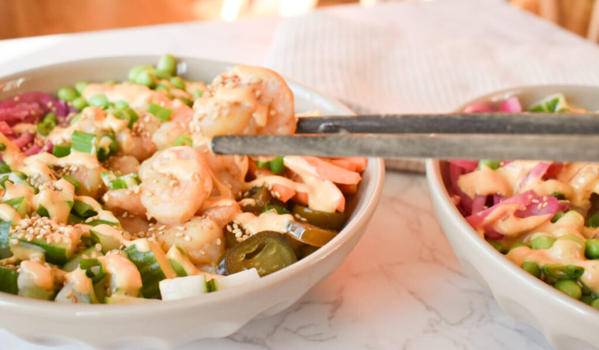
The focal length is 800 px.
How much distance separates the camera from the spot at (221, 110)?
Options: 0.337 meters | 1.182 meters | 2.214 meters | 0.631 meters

0.337 meters

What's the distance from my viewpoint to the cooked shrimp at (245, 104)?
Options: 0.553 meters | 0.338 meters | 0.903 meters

0.338 meters

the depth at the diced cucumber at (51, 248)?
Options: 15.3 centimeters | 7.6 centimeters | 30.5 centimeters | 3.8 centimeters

30.5 centimeters

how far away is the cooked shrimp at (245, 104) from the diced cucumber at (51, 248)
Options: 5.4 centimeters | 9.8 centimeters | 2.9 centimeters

9.8 centimeters

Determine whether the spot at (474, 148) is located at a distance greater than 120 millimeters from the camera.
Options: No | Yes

Yes

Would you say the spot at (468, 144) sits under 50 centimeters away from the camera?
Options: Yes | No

Yes

